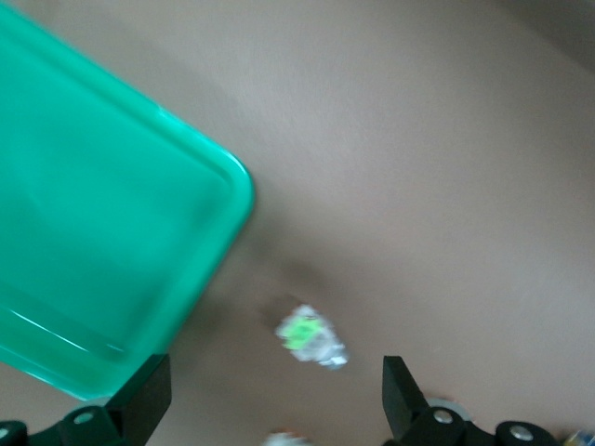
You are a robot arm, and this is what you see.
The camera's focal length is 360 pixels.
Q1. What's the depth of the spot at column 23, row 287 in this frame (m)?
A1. 0.343 m

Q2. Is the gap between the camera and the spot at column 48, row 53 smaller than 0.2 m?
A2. No

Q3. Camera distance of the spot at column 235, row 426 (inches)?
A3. 15.3 in

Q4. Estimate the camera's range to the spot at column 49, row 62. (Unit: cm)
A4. 30.1 cm

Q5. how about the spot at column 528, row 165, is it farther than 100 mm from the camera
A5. Yes

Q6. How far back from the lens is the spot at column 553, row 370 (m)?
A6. 0.386 m

